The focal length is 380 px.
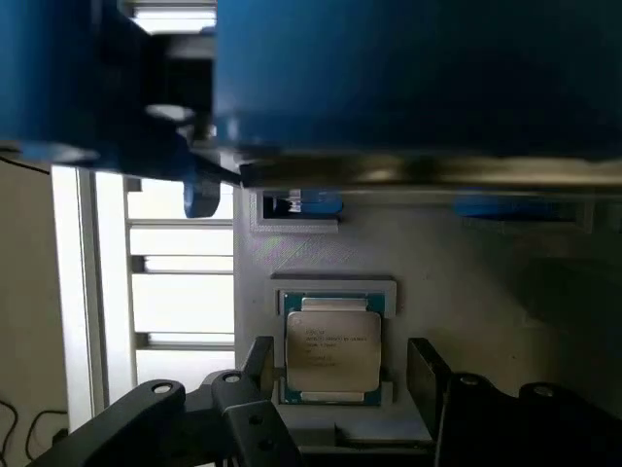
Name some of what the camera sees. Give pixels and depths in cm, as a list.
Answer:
- pale grey plastic holder (466, 293): 18.0 cm
- cpu (332, 352): 16.9 cm

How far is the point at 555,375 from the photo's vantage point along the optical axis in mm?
184

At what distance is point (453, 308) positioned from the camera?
181 millimetres

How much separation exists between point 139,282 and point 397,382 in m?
0.136

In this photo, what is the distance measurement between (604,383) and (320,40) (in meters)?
0.228

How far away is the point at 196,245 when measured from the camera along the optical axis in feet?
0.612

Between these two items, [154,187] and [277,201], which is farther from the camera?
[154,187]

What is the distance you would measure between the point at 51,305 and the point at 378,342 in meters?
1.158

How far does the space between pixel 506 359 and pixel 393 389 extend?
57 mm

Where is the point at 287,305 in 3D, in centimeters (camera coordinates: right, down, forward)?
(-1.0, 3.0, 17.2)

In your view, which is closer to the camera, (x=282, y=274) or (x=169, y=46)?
(x=169, y=46)

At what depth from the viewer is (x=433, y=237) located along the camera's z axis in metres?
0.177

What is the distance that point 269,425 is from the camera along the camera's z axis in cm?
7.8

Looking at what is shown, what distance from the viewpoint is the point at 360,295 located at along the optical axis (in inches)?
6.73

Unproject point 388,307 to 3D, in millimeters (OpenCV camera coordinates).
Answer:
(35, 31, 170)

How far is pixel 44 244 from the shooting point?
1025mm

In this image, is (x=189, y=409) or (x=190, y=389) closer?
(x=189, y=409)

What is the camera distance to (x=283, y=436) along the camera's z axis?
0.075 meters
